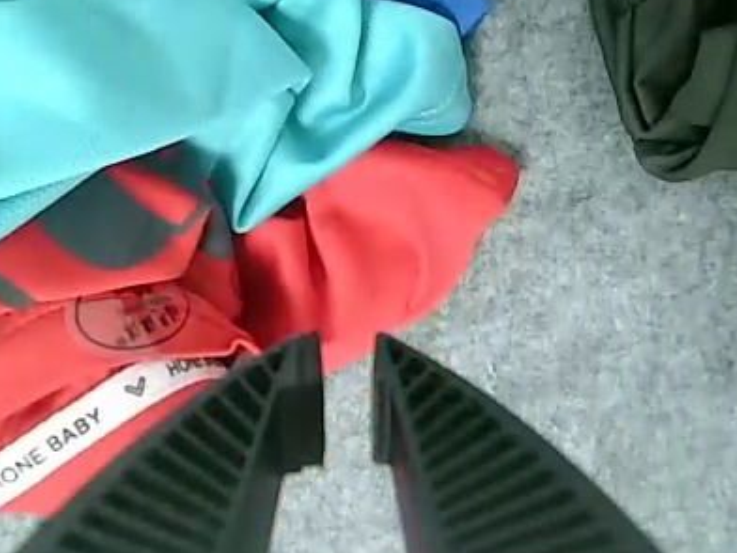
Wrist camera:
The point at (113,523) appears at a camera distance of 3.7in.
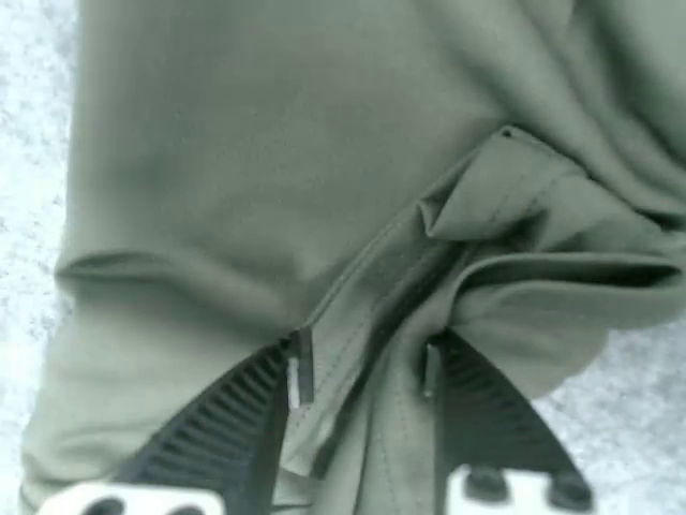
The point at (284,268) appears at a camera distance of 5.5in.
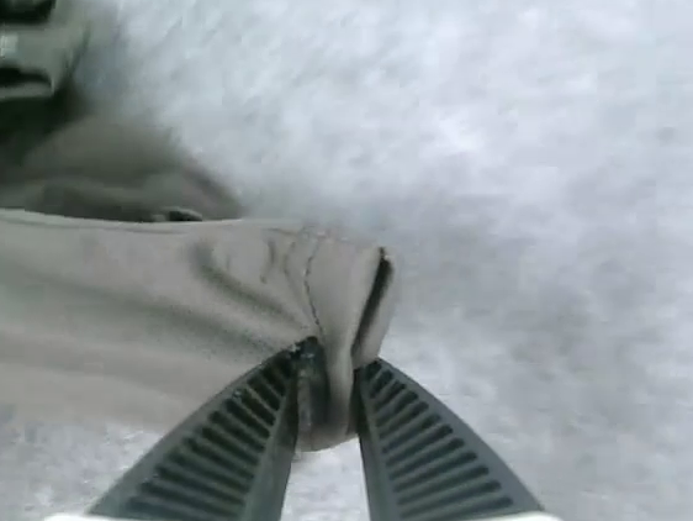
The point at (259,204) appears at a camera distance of 8.9in.
